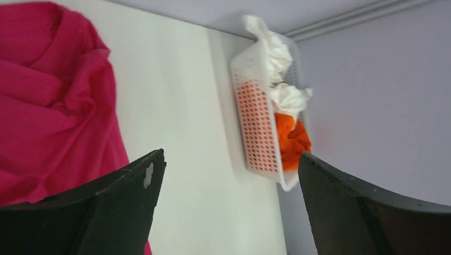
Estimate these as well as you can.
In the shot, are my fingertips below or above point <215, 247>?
Above.
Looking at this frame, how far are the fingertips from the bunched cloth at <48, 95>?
0.230 m.
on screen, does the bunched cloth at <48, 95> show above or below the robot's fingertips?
Above.
